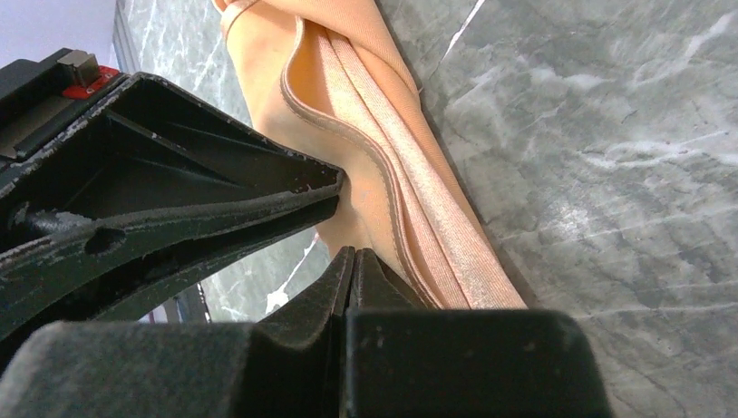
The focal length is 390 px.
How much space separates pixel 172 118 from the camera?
144 millimetres

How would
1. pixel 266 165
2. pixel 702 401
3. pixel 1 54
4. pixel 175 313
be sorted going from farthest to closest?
pixel 1 54 > pixel 175 313 > pixel 266 165 > pixel 702 401

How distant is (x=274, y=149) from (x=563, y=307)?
109 millimetres

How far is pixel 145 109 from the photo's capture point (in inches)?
5.46

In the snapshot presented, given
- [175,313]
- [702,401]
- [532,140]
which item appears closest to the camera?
[702,401]

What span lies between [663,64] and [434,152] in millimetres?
61

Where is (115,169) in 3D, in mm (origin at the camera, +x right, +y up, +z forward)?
(-82, 13, 127)

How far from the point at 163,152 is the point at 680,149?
14.3cm

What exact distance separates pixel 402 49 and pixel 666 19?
0.267 feet

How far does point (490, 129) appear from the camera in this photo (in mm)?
118

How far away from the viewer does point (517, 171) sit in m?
0.112

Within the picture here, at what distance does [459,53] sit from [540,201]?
0.054 m

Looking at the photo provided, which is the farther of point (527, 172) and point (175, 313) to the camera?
point (175, 313)

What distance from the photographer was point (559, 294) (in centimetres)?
10.5

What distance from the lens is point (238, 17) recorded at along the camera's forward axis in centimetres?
17.4

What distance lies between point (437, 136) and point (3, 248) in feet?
0.408

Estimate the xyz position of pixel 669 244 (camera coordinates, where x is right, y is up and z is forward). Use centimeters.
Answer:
(6.6, -0.8, 8.5)

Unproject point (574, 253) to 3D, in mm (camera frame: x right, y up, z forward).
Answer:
(53, -11, 101)

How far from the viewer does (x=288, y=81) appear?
0.148 meters

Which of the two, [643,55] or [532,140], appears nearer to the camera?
[643,55]

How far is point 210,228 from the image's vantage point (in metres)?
0.124

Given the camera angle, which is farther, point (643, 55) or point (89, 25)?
point (89, 25)

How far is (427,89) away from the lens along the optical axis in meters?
0.135
